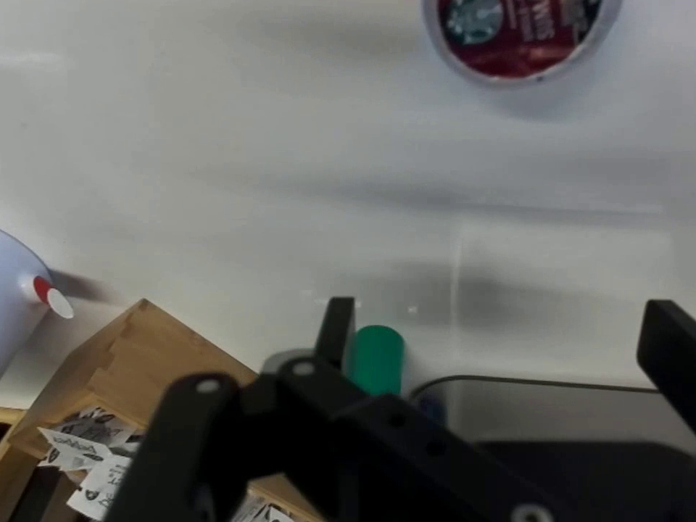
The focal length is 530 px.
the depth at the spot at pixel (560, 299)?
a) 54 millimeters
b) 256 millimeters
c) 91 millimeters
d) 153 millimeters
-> b) 256 millimeters
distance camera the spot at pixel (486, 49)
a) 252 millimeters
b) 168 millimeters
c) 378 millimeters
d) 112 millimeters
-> b) 168 millimeters
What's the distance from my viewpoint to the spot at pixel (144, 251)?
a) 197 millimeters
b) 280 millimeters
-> b) 280 millimeters
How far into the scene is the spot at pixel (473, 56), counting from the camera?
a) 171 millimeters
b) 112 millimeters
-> a) 171 millimeters
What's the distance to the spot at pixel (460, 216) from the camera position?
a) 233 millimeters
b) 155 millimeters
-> a) 233 millimeters
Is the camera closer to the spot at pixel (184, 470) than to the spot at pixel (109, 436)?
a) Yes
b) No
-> a) Yes
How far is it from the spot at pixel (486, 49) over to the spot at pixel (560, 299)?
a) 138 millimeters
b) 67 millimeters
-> a) 138 millimeters
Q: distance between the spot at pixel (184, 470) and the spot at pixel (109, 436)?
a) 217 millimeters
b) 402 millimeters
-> a) 217 millimeters
